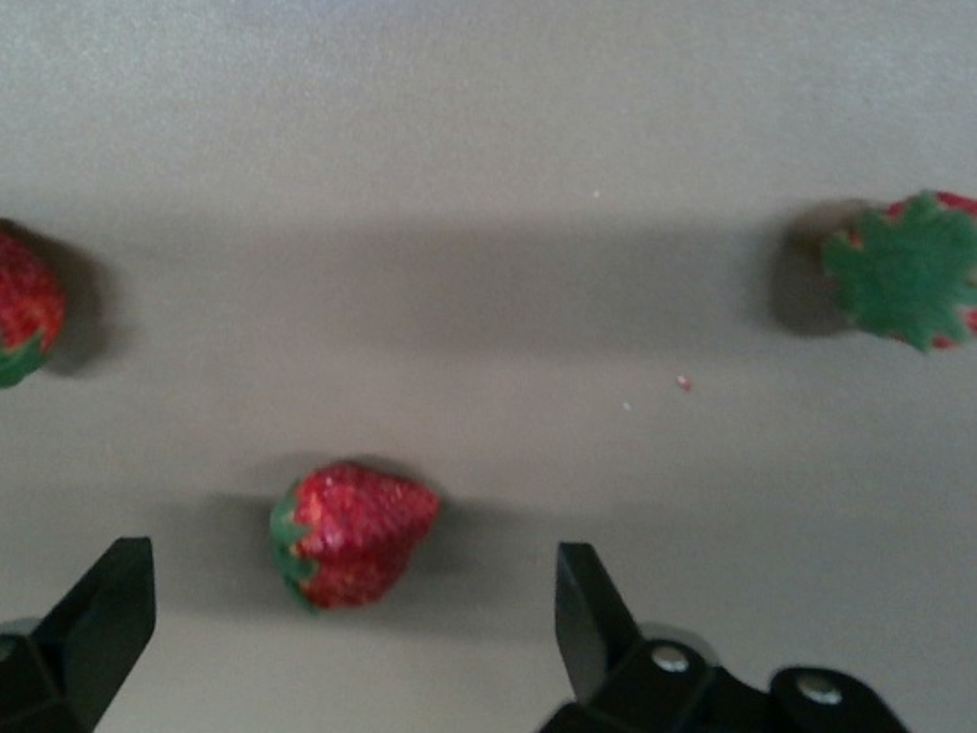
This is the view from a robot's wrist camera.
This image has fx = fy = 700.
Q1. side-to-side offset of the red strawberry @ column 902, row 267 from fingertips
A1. right: 11.0 centimeters

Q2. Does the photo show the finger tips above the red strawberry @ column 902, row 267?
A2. no

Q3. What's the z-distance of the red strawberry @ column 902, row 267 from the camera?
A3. 13.8 centimeters

